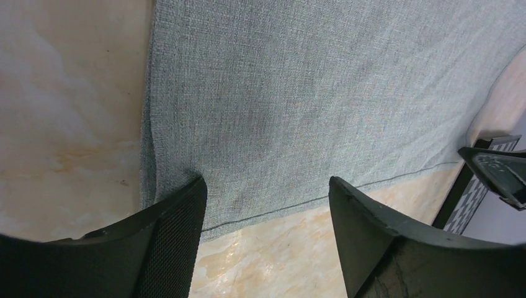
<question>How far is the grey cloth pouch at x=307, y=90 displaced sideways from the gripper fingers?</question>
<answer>2.6 cm to the right</answer>
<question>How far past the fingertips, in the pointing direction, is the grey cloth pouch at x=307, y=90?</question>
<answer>5.8 cm</answer>
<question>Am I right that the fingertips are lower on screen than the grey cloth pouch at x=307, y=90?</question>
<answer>yes</answer>
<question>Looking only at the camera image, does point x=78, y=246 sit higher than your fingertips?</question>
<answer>no</answer>
